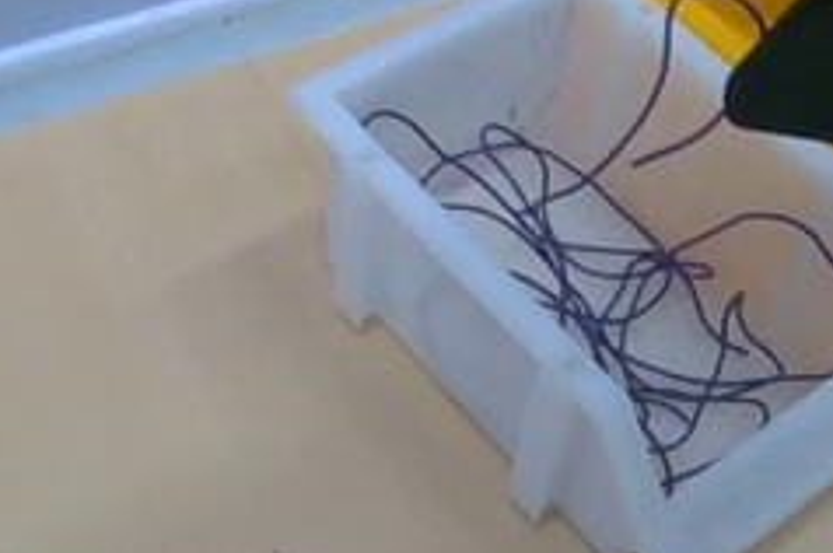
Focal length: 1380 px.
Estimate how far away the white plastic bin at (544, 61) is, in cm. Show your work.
True size ≈ 18.2 cm
Edge pixels: (418, 31), (823, 486)
Size in pixels = √((823 - 418)² + (486 - 31)²) = 609 px
Distance from the camera = focal length × true size / size in pixels = 1380 × 18.2 / 609 = 41.2 cm
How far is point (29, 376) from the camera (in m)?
0.438
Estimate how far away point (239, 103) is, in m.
0.507
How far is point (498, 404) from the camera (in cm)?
41.2
